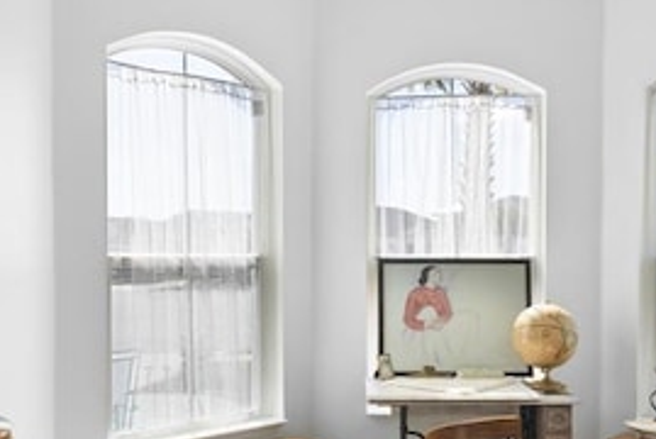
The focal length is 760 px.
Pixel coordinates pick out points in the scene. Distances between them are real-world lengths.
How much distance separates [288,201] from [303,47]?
0.80 meters

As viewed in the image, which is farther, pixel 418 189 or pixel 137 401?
pixel 418 189

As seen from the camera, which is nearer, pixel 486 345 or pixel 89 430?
pixel 89 430

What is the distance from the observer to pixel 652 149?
377 cm

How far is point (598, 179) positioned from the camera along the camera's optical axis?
3.89m

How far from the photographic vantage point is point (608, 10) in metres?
3.95

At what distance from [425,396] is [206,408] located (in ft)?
3.43

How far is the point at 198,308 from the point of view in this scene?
355cm

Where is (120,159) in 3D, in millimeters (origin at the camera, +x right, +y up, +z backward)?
(-884, 240, -3351)

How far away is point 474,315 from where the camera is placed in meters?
3.85

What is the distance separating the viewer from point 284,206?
3.85 meters

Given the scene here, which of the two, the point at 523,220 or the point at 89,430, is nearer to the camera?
the point at 89,430

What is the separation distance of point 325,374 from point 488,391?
2.98 feet

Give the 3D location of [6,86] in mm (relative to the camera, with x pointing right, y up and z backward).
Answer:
(-1096, 439, -2721)

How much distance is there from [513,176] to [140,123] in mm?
1895

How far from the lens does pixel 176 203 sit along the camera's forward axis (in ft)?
11.5

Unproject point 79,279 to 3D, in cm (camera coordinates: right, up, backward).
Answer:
(-100, -25, -311)

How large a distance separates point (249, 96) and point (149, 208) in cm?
82

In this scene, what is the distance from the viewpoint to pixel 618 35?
3.90 metres

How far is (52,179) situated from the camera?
3.06 meters

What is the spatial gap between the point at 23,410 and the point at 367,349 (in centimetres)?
174
